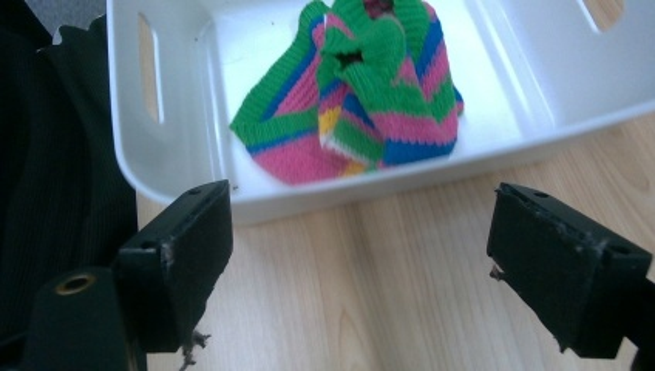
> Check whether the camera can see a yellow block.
No
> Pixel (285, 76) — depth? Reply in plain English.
Depth: 0.256 m.
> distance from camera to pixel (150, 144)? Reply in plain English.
Maybe 0.179 m.
